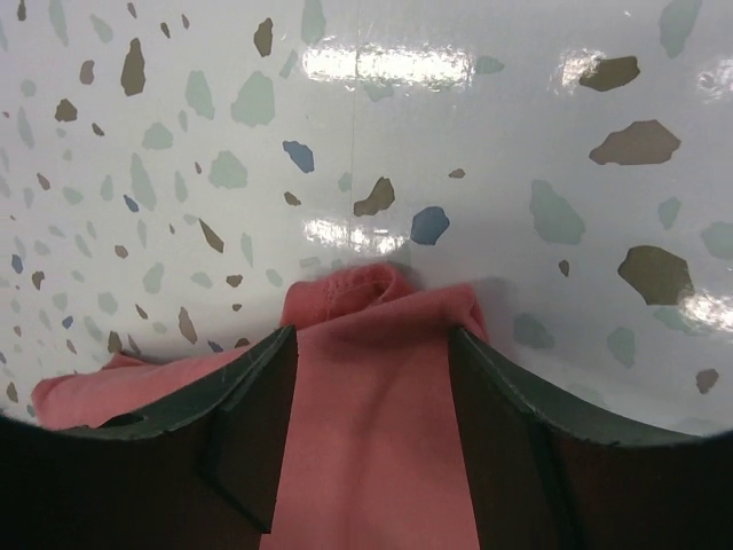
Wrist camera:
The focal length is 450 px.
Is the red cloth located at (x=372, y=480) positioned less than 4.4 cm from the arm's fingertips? No
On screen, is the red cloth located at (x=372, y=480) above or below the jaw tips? Below
